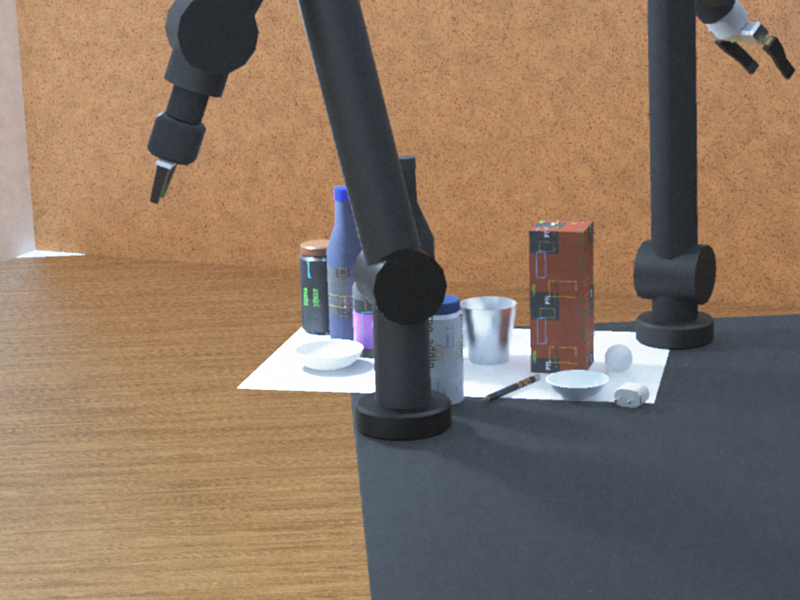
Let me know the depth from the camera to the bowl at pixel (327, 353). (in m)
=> 2.61 meters
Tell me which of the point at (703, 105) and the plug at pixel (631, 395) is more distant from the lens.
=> The point at (703, 105)
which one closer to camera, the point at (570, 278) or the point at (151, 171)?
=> The point at (570, 278)
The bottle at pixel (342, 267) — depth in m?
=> 2.67 meters
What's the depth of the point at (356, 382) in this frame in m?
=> 2.49 meters
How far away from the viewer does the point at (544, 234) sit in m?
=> 2.46 meters
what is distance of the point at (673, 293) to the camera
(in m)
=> 2.60 meters
